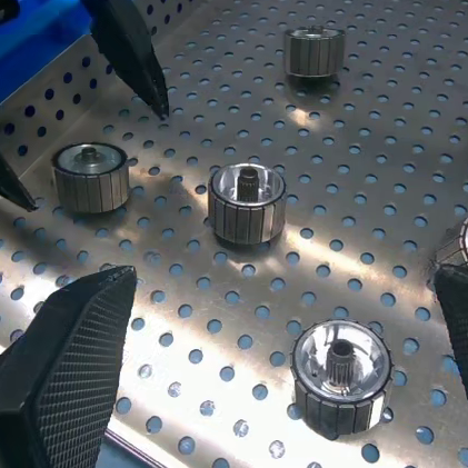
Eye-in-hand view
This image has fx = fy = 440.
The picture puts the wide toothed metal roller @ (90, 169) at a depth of twenty-three centimetres.
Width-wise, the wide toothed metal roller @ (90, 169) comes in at four centimetres.
